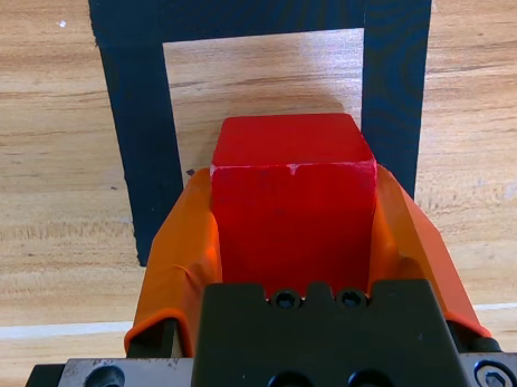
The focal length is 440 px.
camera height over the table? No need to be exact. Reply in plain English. The lens's height over the table is 139 millimetres.
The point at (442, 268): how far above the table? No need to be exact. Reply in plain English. Relative to the table, the height of the point at (442, 268) is 61 millimetres.
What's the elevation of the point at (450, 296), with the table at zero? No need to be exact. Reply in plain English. The point at (450, 296) is 69 millimetres above the table.
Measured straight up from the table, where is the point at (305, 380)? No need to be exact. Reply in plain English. Relative to the table, the height of the point at (305, 380) is 94 millimetres.
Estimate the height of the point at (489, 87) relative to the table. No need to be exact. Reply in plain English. Relative to the table, the height of the point at (489, 87) is 0 millimetres.
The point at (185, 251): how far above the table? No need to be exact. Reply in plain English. The point at (185, 251) is 55 millimetres above the table.
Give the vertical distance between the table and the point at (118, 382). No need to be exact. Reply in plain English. Relative to the table, the height of the point at (118, 382) is 85 millimetres.
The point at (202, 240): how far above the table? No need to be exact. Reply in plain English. Measured up from the table, the point at (202, 240) is at 51 millimetres.
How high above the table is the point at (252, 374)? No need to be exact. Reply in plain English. Measured up from the table, the point at (252, 374) is at 94 millimetres.
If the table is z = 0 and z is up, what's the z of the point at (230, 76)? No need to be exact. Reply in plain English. The point at (230, 76) is 0 millimetres above the table.
